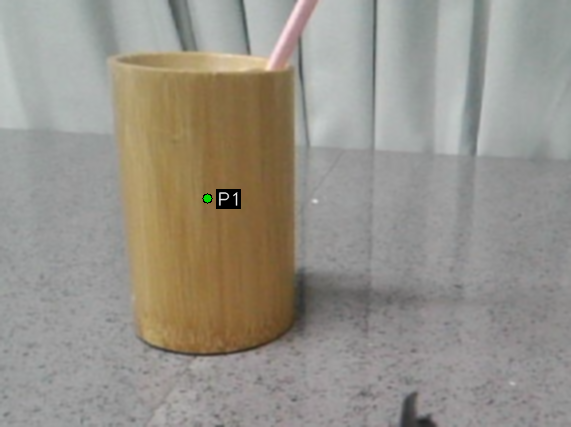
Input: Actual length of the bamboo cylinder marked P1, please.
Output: approximately 15.0 cm
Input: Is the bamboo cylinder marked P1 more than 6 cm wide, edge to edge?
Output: yes
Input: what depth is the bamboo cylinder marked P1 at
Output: approximately 31.4 cm
